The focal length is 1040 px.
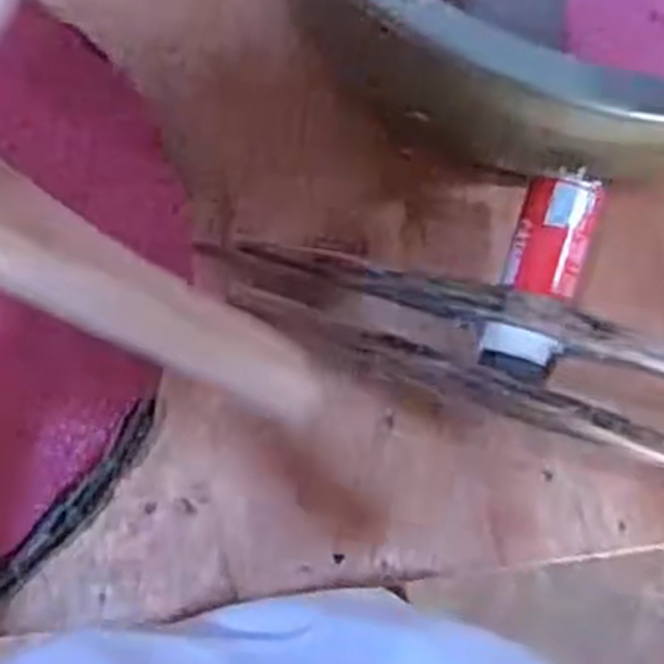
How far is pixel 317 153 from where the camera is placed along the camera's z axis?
56.2 cm

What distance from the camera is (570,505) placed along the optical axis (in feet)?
1.704

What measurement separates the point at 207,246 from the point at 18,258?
11.58 inches

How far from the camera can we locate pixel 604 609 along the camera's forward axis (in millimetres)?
1355

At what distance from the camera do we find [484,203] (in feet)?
1.854

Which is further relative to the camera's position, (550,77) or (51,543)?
(51,543)

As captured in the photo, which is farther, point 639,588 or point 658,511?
point 639,588

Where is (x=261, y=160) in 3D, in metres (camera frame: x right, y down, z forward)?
(-0.037, -0.091, 0.554)

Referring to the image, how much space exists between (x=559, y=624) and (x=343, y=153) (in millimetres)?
964

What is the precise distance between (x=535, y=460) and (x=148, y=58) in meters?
0.291

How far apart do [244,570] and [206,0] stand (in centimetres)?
30.9

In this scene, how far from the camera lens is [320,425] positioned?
1.707 ft

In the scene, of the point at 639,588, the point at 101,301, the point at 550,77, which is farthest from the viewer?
the point at 639,588

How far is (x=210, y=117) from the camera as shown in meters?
0.555

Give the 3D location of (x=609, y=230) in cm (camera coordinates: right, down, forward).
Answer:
(14.6, -5.3, 56.4)

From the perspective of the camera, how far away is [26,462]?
49.2cm

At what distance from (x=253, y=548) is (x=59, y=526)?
94mm

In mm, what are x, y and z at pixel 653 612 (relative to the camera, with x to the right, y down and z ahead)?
(410, 359, 1352)

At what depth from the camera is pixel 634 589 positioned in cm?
135.5

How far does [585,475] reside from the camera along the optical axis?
52.4 centimetres

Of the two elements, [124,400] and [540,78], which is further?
[124,400]

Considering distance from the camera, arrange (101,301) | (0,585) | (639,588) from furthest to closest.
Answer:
1. (639,588)
2. (0,585)
3. (101,301)

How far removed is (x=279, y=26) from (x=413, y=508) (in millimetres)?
273
